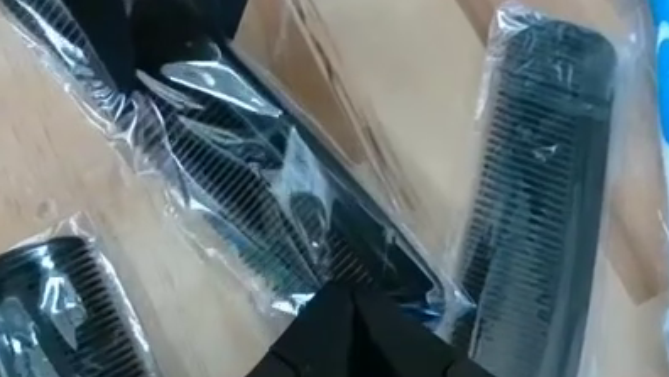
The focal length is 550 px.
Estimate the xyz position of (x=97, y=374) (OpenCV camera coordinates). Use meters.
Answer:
(-0.046, 0.036, 0.100)

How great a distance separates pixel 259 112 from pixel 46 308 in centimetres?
5.8

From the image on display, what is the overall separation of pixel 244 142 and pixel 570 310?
0.082 m

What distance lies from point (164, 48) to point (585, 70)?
0.338ft

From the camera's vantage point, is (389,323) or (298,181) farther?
(298,181)

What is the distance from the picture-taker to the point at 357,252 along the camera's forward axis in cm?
11.1

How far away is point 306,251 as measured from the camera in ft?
0.361

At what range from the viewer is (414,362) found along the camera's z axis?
71 mm

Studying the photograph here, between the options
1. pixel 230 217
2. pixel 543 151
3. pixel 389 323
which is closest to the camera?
pixel 389 323

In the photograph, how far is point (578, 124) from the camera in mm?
139

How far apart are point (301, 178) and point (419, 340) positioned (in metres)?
0.047

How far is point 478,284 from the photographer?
12.3 cm

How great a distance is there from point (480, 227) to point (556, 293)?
22 millimetres

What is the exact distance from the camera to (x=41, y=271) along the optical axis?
0.338ft

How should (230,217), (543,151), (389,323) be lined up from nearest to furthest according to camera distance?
(389,323) < (230,217) < (543,151)

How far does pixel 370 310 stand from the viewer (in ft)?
0.291

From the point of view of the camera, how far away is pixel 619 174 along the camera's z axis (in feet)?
0.459

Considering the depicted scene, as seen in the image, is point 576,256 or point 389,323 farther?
point 576,256

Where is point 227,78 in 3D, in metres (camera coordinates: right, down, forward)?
(-0.023, -0.023, 0.117)

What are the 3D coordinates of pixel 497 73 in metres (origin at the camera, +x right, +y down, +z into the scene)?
(0.041, -0.029, 0.143)

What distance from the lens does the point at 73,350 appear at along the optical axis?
0.330 feet
